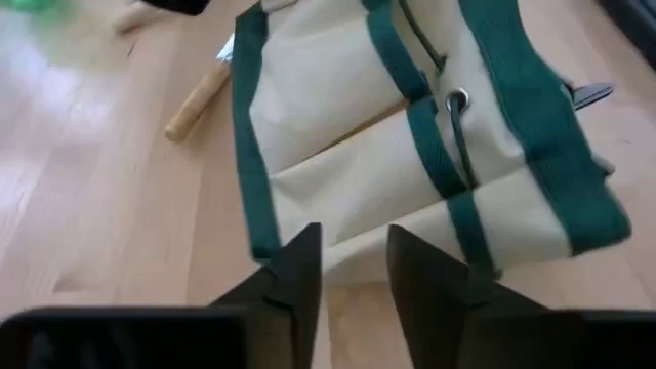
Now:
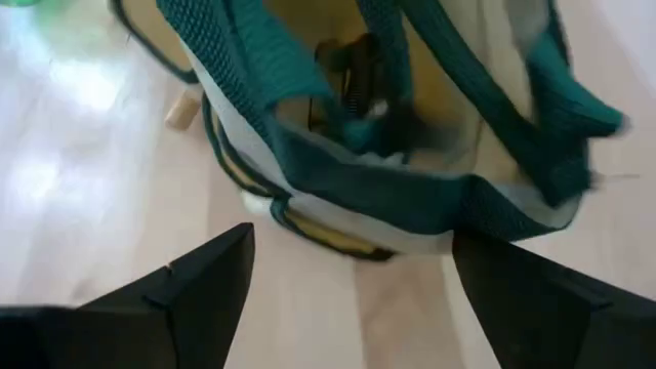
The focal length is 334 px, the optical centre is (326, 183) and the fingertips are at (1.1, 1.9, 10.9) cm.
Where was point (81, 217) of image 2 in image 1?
[65, 215]
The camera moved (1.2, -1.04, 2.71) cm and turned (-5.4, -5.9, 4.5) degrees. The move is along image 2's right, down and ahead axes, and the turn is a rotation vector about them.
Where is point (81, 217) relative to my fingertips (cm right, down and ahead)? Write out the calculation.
Match in image 1: (65, 215)
Lens distortion: small
With the camera's turn undone = (65, 215) rotated by (5.4, 5.9, -4.5) degrees = (120, 200)
Disparity in x = 120 − 81 = 39 px
Pixels from centre = 120 − 326 = -206 px
Depth = (focal length × move right − pixels from centre × move ahead) / disparity = (334 × 1.2 − (-206) × 2.71) / 39 = (400.8 − (-558.26)) / 39 = 959.06 / 39 = 24.6 cm
Right of the camera ≈ -18.3 cm
Down from the camera ≈ 2.5 cm
From the fingertips = (right, down, depth) − fingertips = (-18.3, 2.5, 24.6) − (1.1, 1.9, 10.9) = (-19.4, 0.6, 13.7) cm
Is that point where the fingertips would close? no
